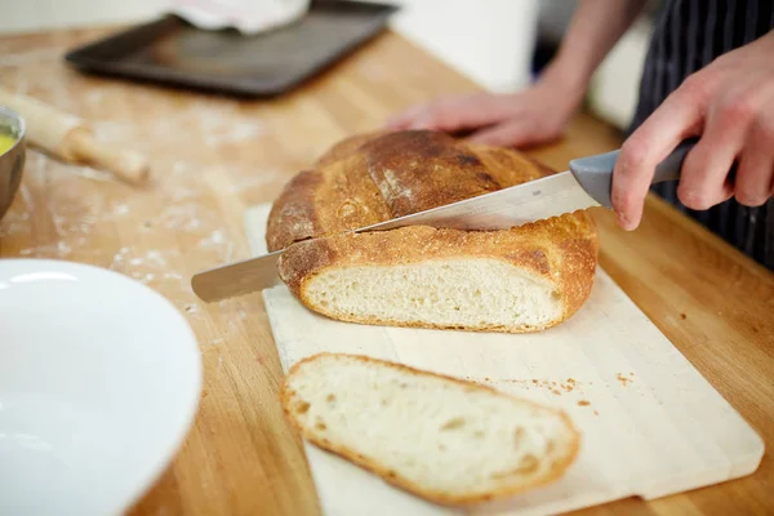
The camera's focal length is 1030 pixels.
| estimated depth of the serrated knife at 462,214 | 0.607 metres |
| direct distance the knife handle at 606,164–the loaf of bread at 417,253 | 0.119 metres |
| the serrated knife at 462,214 → the spot at 444,410 length | 0.130 metres |
| estimated depth of the knife handle at 606,164 | 0.581 metres |
